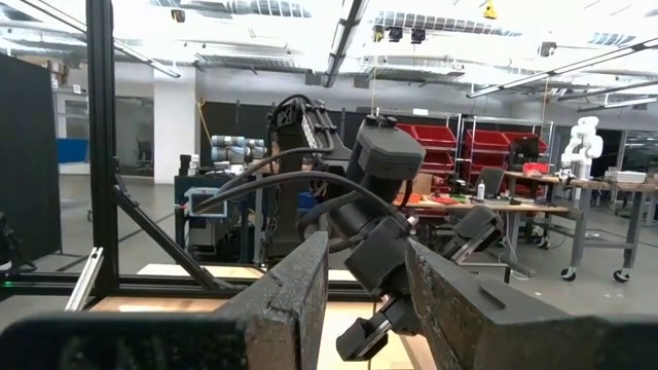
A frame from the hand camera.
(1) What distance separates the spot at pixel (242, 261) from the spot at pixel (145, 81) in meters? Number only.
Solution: 3.7
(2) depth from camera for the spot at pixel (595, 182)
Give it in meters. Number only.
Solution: 2.9
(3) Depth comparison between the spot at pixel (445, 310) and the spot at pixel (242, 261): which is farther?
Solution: spot at pixel (242, 261)
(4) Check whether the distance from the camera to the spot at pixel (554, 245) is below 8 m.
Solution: yes
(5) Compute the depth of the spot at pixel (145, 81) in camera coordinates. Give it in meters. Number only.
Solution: 5.0
